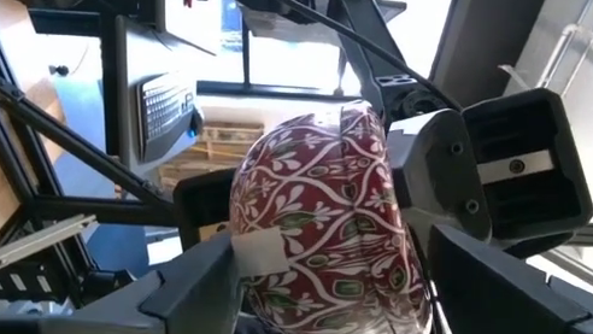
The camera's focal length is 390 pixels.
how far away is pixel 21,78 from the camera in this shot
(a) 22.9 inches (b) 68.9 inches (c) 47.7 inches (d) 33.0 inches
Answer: a
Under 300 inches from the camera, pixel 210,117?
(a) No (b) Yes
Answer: b
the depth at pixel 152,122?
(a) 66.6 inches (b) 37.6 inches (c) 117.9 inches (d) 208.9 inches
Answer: b
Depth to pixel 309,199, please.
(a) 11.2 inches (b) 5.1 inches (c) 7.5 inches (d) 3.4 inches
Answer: d
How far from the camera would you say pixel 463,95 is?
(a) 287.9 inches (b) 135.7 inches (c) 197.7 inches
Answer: b
